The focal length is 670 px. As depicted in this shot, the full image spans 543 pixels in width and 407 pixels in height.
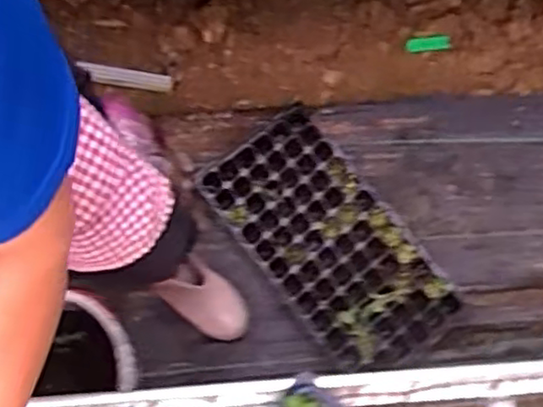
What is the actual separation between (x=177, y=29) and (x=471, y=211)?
0.690m

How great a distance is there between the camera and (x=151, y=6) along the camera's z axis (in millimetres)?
1356

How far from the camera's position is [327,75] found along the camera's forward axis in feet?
4.565

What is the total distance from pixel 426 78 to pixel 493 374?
2.416 feet

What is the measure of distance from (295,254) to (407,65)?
0.475 meters

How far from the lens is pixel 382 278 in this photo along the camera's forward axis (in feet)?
4.115

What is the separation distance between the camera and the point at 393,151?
1354 millimetres

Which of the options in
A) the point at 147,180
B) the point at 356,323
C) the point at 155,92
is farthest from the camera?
the point at 155,92

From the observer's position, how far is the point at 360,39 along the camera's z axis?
142.6cm

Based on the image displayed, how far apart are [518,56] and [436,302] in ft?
1.892

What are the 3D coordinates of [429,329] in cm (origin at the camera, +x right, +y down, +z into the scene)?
(29.0, 23.2, 123.3)

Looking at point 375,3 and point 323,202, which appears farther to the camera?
point 375,3

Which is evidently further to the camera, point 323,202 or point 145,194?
point 323,202

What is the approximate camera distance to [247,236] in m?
1.266

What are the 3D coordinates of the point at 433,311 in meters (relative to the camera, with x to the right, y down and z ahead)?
(0.300, 0.199, 1.243)

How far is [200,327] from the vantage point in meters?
1.214

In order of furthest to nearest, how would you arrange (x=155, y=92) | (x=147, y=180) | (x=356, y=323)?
(x=155, y=92)
(x=356, y=323)
(x=147, y=180)

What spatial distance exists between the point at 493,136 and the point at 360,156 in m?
0.281

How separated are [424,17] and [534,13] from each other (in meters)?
0.244

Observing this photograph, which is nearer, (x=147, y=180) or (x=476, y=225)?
(x=147, y=180)

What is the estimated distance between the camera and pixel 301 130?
131.9 centimetres

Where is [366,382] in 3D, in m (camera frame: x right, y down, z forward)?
(0.114, 0.216, 0.812)

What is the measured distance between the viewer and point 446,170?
4.442ft
